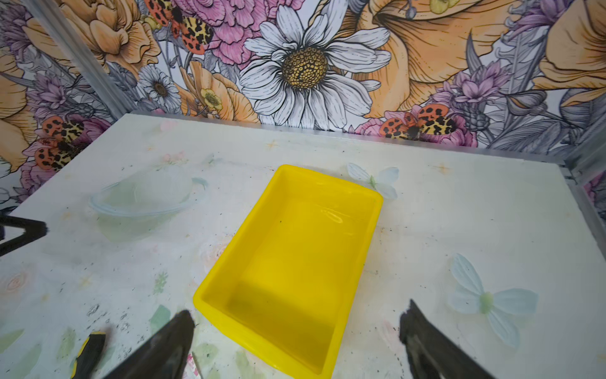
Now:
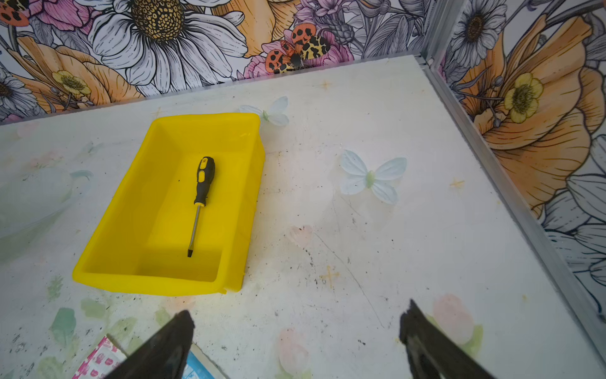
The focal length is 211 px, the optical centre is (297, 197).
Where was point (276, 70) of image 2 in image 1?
[389, 134]
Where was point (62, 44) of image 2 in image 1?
[219, 71]
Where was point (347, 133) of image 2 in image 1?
[462, 234]
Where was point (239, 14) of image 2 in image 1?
[376, 83]
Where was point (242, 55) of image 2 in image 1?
[362, 115]
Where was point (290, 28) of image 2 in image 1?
[420, 105]
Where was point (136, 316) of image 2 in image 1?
[219, 347]
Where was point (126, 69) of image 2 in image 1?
[257, 100]
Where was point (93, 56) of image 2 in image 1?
[237, 85]
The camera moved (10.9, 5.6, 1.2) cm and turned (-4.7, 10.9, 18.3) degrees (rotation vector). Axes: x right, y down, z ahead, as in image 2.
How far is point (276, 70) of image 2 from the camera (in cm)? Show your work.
Same point in image 1: (389, 134)
Lens distortion: small, but non-square pixels can throw off triangulation
Depth ≈ 50.5 cm
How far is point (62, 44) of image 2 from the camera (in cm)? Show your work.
Same point in image 1: (219, 71)
Lens distortion: small, but non-square pixels can throw off triangulation
Depth ≈ 43.0 cm
